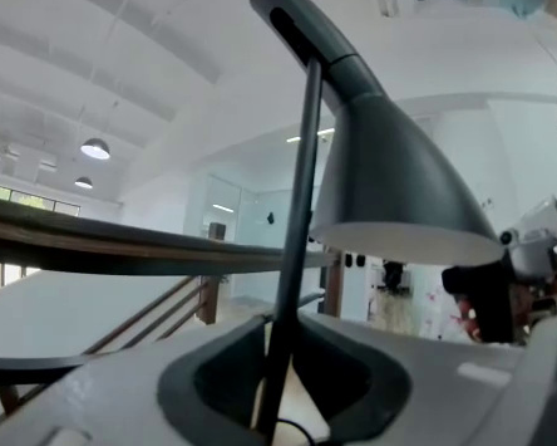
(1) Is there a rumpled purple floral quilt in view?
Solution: No.
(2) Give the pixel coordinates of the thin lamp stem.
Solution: (295, 219)
